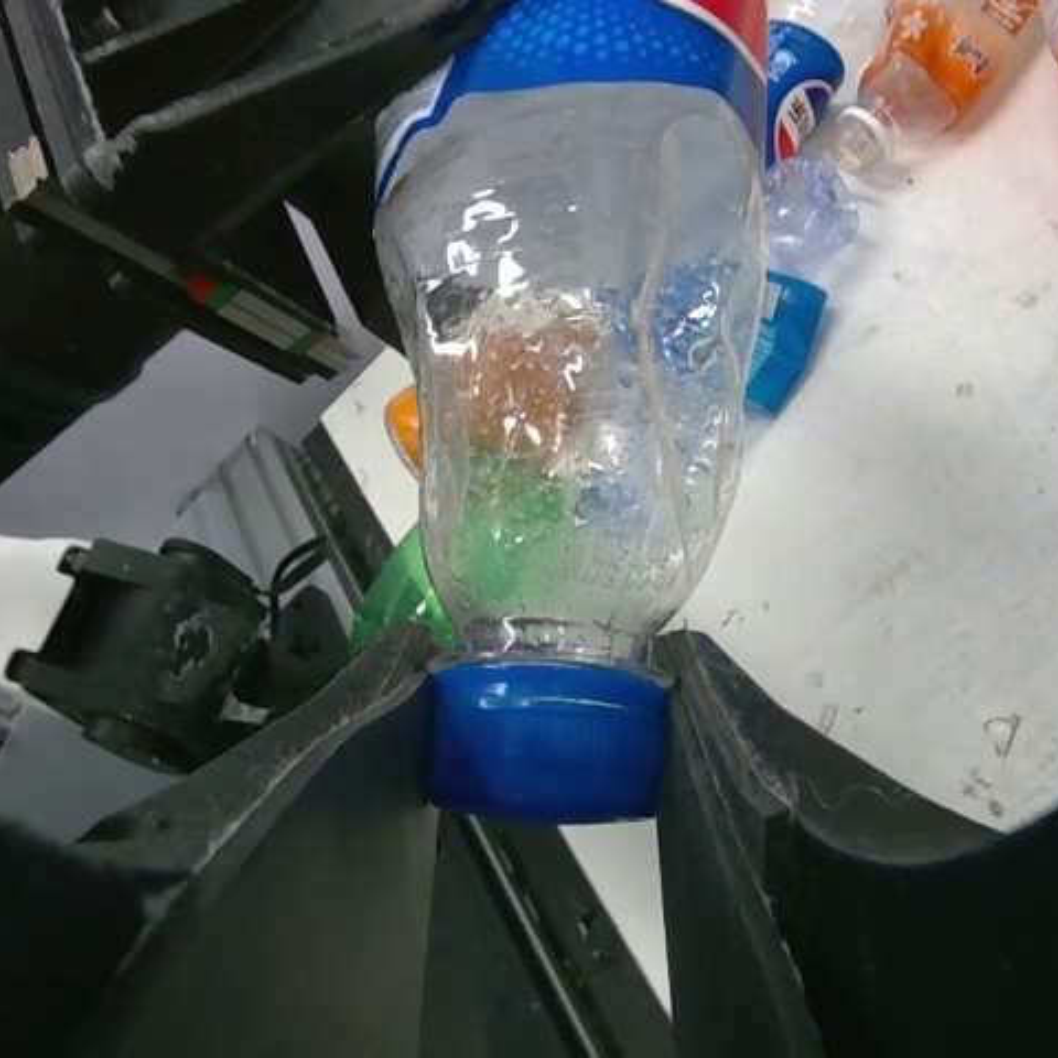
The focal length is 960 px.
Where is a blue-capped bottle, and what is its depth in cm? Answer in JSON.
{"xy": [571, 148], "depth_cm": 13.1}
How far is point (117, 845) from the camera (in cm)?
6.5
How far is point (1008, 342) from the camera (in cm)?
38.1
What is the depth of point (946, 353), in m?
0.395
